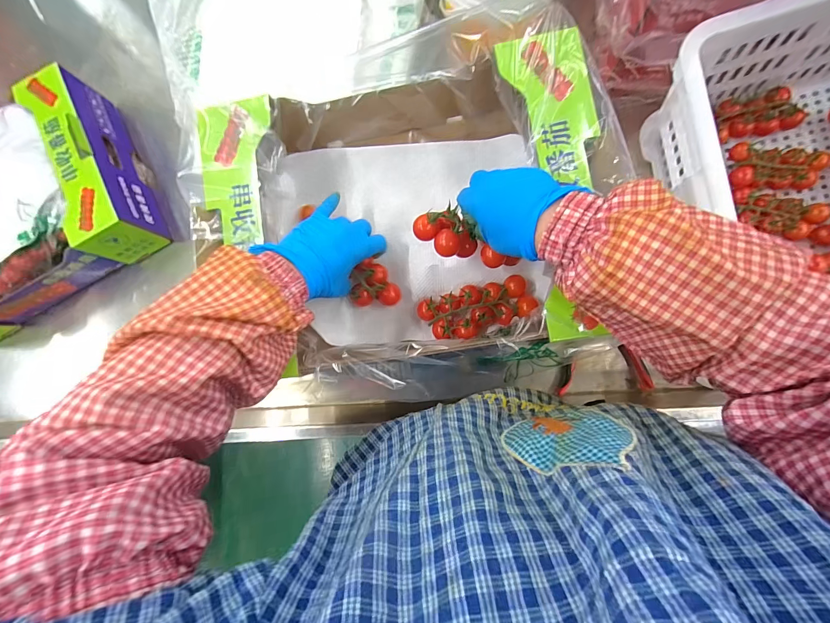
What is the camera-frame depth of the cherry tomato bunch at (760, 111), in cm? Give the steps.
Edges: (718, 135), (807, 113)
Real span parallel to the image plane: about 12.1 cm
Apparent span = sqrt((807 - 718)^2 + (135 - 113)^2) = 92 px
Focal length: about 360 px
Distance from the camera = focal length * real span / apparent span = 360 * 12.1 / 92 = 47.3 cm
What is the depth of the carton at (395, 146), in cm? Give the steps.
Edges: (225, 242), (609, 99)
Real span parallel to the image plane: about 44.1 cm
Apparent span = sqrt((609 - 225)^2 + (242 - 99)^2) = 410 px
Distance from the camera = focal length * real span / apparent span = 360 * 44.1 / 410 = 38.7 cm
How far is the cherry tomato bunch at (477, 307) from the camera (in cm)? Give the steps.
Edges: (420, 318), (528, 283)
Real span parallel to the image plane: about 12.8 cm
Apparent span = sqrt((528 - 420)^2 + (318 - 283)^2) = 114 px
Distance from the camera = focal length * real span / apparent span = 360 * 12.8 / 114 = 40.4 cm
